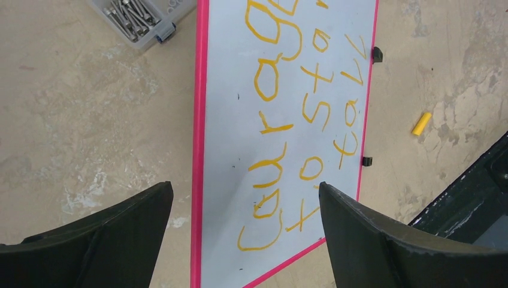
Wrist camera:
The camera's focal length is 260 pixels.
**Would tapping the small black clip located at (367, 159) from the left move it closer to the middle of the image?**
no

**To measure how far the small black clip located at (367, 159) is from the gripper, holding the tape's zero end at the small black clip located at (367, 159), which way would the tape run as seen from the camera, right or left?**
left

